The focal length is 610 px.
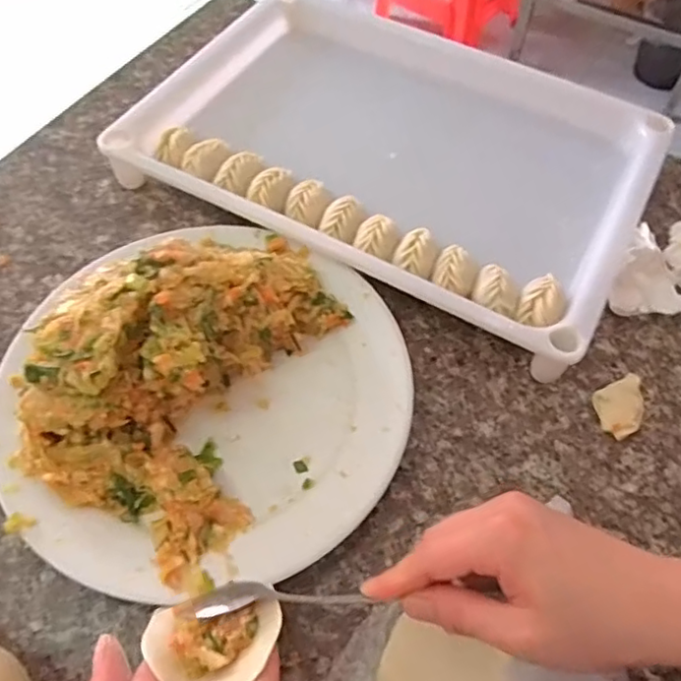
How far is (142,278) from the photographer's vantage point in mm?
340

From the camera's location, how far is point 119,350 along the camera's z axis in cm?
32.5

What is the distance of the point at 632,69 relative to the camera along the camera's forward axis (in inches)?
69.61

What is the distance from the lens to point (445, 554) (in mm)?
269

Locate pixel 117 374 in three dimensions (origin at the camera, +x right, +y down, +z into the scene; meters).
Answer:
(-0.121, 0.018, 0.335)

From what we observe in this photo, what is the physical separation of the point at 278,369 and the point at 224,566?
0.416ft

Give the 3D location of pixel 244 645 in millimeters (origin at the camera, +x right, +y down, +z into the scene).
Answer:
(-45, 142, 286)

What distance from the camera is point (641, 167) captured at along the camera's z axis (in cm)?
46.0

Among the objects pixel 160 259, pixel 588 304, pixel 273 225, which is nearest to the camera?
pixel 160 259

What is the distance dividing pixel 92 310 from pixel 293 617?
19.7 cm

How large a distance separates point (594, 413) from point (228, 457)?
9.28 inches

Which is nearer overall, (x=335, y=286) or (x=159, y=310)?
(x=159, y=310)

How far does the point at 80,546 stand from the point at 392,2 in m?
1.872

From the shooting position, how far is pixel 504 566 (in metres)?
0.255

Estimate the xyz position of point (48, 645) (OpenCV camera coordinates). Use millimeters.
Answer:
(-152, 159, 322)

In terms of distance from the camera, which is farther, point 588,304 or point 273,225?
point 273,225

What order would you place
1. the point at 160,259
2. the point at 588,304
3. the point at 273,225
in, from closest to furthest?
the point at 160,259 → the point at 588,304 → the point at 273,225

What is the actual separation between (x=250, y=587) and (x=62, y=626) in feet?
0.364

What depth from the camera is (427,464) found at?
0.378 metres

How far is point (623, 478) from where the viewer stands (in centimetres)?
37.4

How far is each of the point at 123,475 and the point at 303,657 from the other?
14.1 centimetres

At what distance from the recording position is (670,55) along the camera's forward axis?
1.585 metres

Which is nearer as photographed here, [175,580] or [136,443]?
[175,580]
